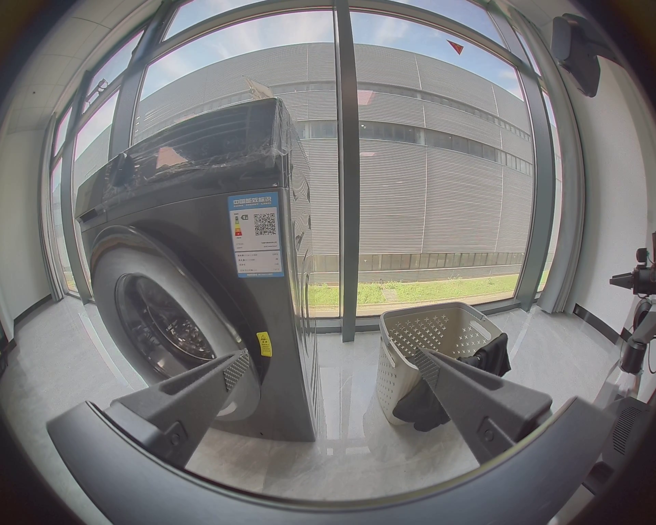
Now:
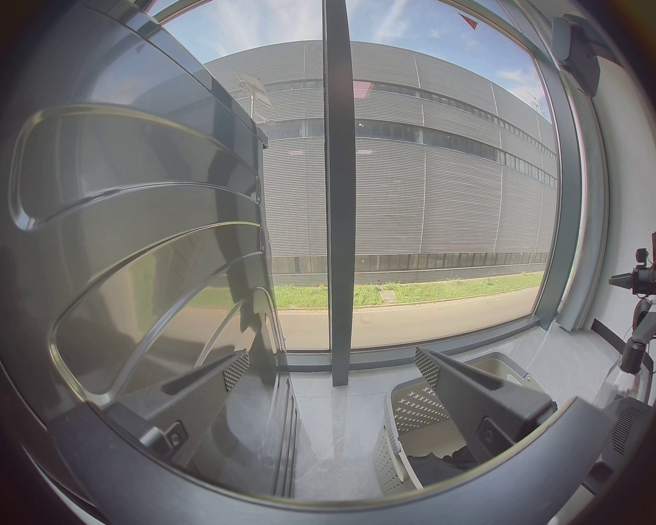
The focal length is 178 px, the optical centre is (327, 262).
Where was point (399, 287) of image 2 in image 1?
[400, 286]
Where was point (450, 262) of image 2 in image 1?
[451, 261]
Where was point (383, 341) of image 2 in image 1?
hidden
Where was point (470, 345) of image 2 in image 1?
hidden
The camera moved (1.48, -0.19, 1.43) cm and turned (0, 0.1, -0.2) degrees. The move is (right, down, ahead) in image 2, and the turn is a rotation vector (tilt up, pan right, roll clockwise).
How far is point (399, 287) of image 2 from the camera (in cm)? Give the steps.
Match in image 1: (400, 286)
Lens distortion: small
Without the rotation = (400, 286) rotated by (0, -0.1, 0.2) degrees = (400, 286)
Shift in x = 400 - 399 = 1 px, too small to triangulate
Estimated depth ~ 82.4 cm
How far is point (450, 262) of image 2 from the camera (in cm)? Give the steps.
Match in image 1: (451, 261)
Lens distortion: too large to triangulate
Estimated depth ~ 78.9 cm
